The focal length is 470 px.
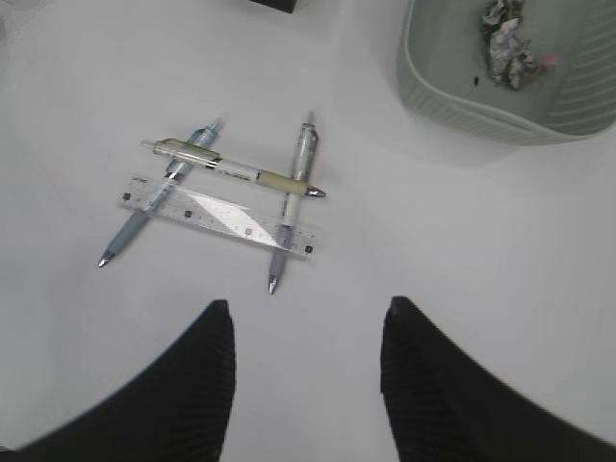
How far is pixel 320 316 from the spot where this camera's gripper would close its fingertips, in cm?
26.6

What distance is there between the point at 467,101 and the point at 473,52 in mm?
125

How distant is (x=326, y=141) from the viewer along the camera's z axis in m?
0.388

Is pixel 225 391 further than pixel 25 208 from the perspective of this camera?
No

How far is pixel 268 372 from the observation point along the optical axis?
37.9 cm

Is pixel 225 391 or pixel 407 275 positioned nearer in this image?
pixel 225 391

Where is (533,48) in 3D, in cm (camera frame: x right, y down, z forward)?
(18.2, -13.4, 38.8)

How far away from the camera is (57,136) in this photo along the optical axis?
39.1 cm

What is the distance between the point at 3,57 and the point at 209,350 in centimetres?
41.5

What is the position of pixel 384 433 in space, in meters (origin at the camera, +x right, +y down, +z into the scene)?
(0.059, 0.175, 0.376)

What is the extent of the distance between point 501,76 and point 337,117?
0.135m

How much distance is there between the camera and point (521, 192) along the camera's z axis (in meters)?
0.384

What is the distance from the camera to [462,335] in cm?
37.9

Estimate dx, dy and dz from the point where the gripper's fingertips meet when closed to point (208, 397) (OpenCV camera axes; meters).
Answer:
(-0.018, 0.010, -0.030)

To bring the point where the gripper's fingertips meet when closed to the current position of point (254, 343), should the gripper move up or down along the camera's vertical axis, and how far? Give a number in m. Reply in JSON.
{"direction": "down", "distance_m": 0.080}

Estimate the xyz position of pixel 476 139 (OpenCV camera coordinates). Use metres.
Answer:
(0.136, -0.060, 0.387)

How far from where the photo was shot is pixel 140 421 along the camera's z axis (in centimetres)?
6.9

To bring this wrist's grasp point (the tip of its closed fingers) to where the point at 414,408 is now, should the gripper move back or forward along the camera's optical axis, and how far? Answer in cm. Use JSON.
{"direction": "back", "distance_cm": 3.0}

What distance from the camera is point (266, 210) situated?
385 mm

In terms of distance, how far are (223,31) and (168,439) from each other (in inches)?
14.90

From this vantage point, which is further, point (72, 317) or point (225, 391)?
point (72, 317)

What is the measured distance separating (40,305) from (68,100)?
0.169 metres

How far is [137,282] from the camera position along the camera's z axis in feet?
1.257

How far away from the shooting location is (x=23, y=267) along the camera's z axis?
385 millimetres

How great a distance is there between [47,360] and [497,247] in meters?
0.372
